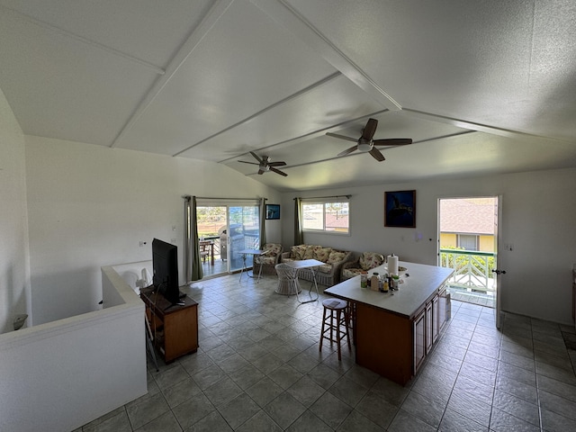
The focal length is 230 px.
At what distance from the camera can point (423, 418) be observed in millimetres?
1994

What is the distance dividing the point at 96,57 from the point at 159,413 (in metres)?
3.00

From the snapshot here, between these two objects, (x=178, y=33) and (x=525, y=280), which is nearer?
(x=178, y=33)

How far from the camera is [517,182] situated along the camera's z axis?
386 cm

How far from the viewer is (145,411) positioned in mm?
2098

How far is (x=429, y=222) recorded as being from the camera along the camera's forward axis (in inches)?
187

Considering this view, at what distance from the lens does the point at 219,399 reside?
87.6 inches

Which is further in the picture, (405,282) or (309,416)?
(405,282)

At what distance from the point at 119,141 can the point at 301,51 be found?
3.78 meters

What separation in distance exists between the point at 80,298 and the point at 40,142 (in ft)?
8.67

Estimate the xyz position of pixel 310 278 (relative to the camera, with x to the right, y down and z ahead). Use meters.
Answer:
(0.58, 1.57, 5.84)

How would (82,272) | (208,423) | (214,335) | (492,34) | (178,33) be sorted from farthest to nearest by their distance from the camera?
(82,272)
(214,335)
(208,423)
(178,33)
(492,34)

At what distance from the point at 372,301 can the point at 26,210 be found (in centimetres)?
509

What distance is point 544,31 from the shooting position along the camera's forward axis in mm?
1004

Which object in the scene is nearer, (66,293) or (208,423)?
(208,423)

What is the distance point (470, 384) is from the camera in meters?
2.36

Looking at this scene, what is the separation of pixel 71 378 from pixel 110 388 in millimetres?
337

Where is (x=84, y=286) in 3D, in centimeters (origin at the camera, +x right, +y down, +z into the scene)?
(-358, 124, 409)

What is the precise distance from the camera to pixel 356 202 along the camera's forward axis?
591cm

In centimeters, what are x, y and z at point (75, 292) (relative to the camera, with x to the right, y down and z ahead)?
(-367, 131, 401)

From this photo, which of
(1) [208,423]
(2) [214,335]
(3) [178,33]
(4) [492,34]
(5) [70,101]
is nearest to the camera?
(4) [492,34]

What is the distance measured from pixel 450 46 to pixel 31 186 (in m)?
5.41

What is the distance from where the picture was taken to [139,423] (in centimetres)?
198
